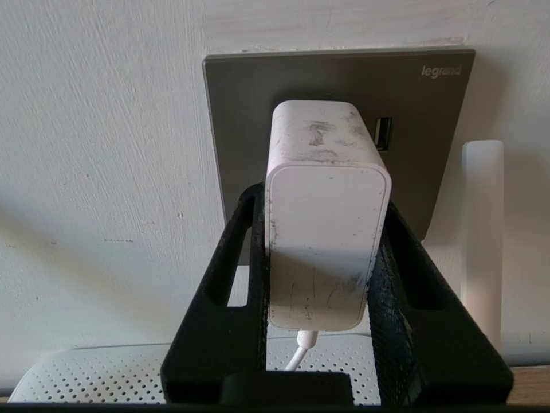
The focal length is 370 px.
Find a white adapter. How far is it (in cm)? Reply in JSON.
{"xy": [327, 223], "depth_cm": 9.5}
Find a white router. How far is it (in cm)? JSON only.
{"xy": [85, 373], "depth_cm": 20.8}
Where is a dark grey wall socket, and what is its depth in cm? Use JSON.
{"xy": [257, 103], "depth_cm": 12.8}
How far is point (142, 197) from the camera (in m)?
0.161
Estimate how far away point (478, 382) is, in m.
0.064
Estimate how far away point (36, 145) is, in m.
0.146
